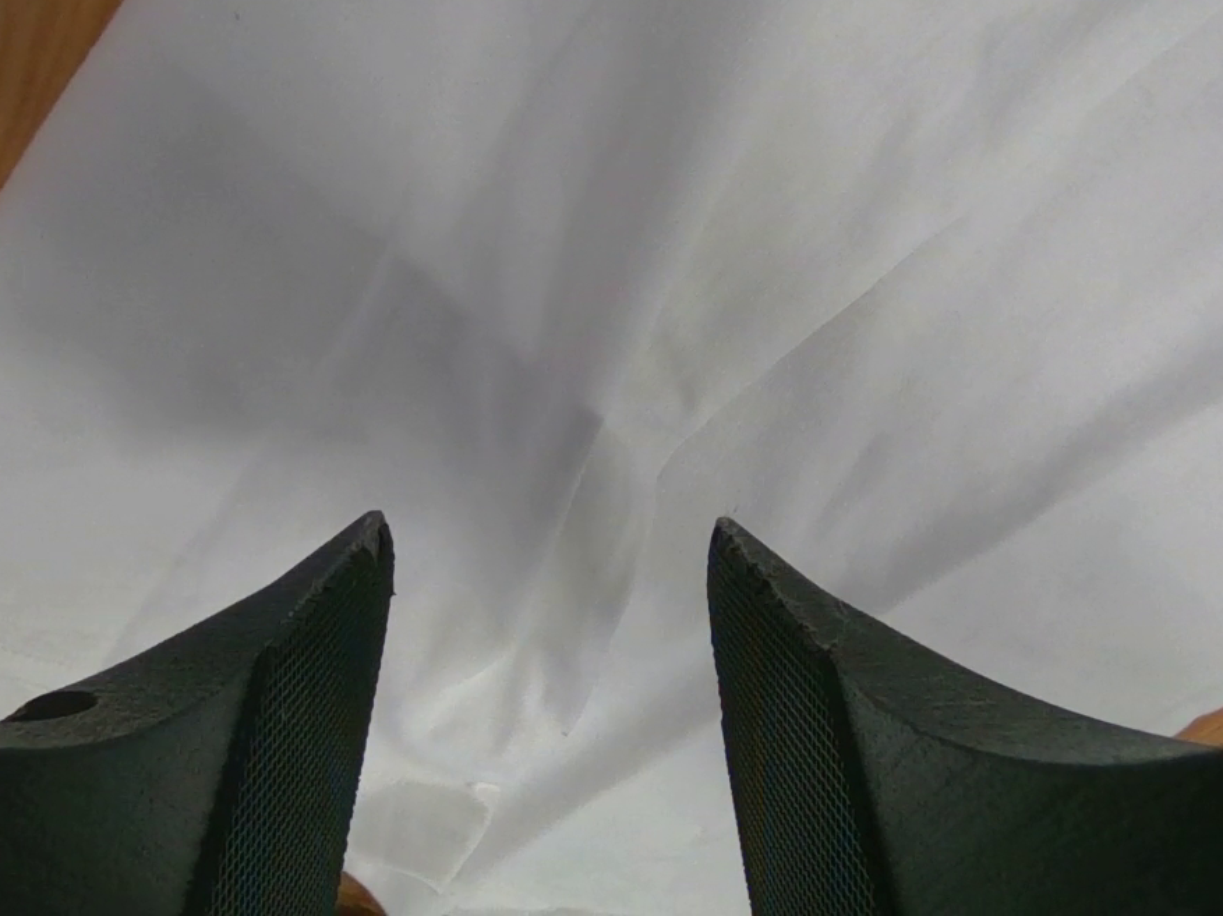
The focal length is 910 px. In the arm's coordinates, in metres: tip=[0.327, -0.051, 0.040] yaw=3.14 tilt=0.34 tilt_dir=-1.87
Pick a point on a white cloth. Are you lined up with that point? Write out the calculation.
White cloth: at (548, 230)
Spot straight below the gripper: (532, 431)
Gap right in the image: about 0.003 m
Gap up in the image: about 0.041 m
Image right, in the arm's axes = (cos(yaw), sin(yaw)) = (cos(3.14), sin(3.14)) = (-1.000, 0.002)
Image up, in the arm's axes = (-sin(yaw), cos(yaw)) = (-0.002, -1.000)
Move = gap right * image right + gap up * image up = 0.003 * (-1.000, 0.002) + 0.041 * (-0.002, -1.000) = (-0.003, -0.041) m
Goal = tip + move = (0.327, -0.051) + (-0.003, -0.041) = (0.324, -0.092) m
Distance to move = sqrt((-0.003)^2 + (-0.041)^2) = 0.041 m
Lined up (within 0.02 m)? 0.041 >= 0.02, so no
